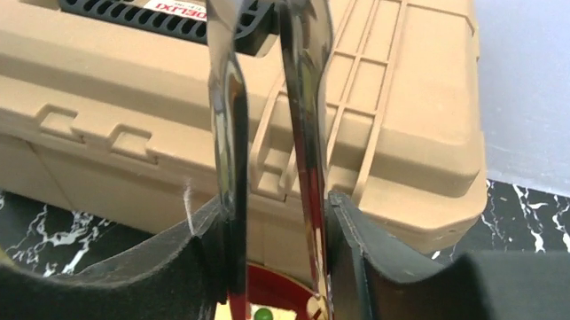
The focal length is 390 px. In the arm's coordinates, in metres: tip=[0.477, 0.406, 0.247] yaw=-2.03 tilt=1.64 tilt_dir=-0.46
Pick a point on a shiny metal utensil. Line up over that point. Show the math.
Shiny metal utensil: at (305, 9)
Where the gripper would land: (279, 200)
Error right in the picture ≈ 0.005 m
Error up in the picture ≈ -0.004 m
Picture right, in the arm's axes = (cos(yaw), sin(yaw)) = (cos(-2.03), sin(-2.03)) = (-0.443, -0.896)
Picture up, in the arm's axes = (-sin(yaw), cos(yaw)) = (0.896, -0.443)
Move = error right × picture right + error up × picture up = 0.005 × (-0.443, -0.896) + (-0.004) × (0.896, -0.443) = (-0.006, -0.003) m
Target = tip + move = (0.477, 0.406) + (-0.006, -0.003) = (0.471, 0.403) m
Length of the move = √((-0.006)² + (-0.003)²) = 0.007 m
Lined up to begin with (within 0.02 m)? 0.007 < 0.02, so yes
